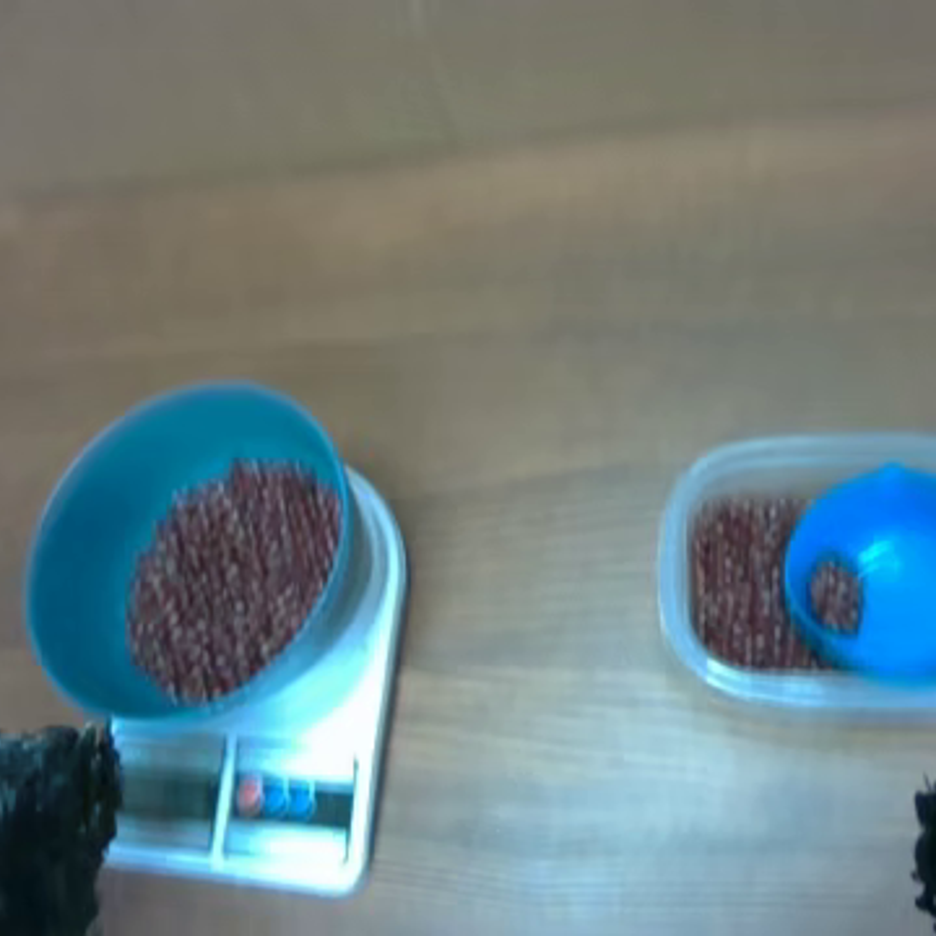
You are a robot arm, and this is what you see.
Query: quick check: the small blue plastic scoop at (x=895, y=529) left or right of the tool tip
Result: Right.
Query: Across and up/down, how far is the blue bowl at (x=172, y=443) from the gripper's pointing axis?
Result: 0.196 m to the left, 0.106 m down.
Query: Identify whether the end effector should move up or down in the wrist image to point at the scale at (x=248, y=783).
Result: Down.
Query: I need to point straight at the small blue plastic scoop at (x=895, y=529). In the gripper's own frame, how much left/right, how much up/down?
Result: 0.166 m to the right, 0.119 m down.
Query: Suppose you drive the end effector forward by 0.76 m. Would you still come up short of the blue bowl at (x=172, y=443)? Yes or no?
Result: No.
